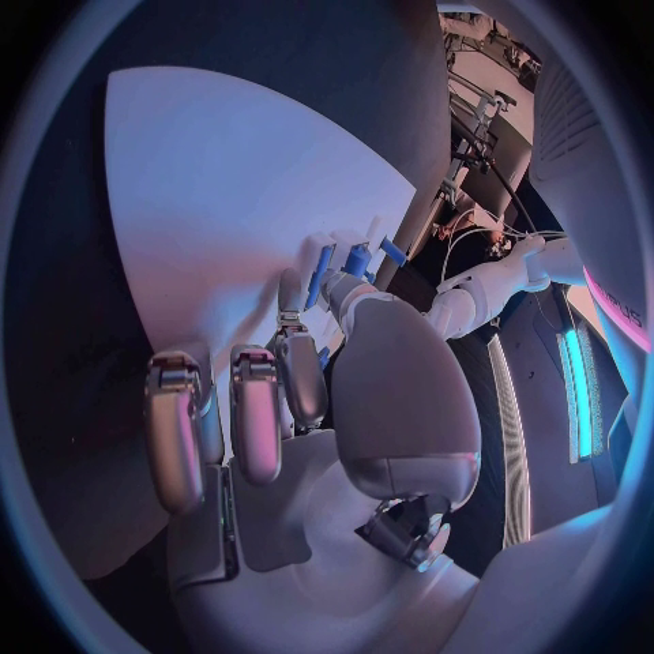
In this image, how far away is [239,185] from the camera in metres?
0.065

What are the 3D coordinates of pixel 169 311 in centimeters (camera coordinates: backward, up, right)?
(-6.8, 0.6, -7.1)

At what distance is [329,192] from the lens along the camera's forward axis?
11.5 centimetres

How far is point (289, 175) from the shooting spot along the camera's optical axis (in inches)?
3.23

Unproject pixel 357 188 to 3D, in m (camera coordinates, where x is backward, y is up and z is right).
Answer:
(-0.137, 0.093, 0.030)

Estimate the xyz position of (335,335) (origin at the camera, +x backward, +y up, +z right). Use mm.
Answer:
(-389, -16, 30)

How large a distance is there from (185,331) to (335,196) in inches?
4.77

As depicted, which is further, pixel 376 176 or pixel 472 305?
pixel 472 305

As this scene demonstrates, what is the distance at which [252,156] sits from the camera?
6.1 centimetres

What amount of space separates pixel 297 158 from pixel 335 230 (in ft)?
0.245

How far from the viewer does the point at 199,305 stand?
0.082 m

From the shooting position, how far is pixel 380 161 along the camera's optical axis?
0.455ft

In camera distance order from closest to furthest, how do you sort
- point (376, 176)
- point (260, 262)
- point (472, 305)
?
point (260, 262) → point (376, 176) → point (472, 305)

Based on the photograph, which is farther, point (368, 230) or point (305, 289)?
point (368, 230)

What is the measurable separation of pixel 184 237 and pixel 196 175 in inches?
0.81

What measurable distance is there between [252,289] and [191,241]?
0.166 ft

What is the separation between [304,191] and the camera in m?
0.097

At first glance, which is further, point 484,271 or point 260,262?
point 484,271

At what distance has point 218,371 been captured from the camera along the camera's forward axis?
12.4 cm

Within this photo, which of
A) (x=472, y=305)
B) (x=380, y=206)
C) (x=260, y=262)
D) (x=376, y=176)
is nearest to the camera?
(x=260, y=262)

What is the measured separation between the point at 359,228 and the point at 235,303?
140 millimetres

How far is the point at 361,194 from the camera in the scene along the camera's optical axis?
14.7 centimetres

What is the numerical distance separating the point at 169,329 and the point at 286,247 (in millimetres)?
79
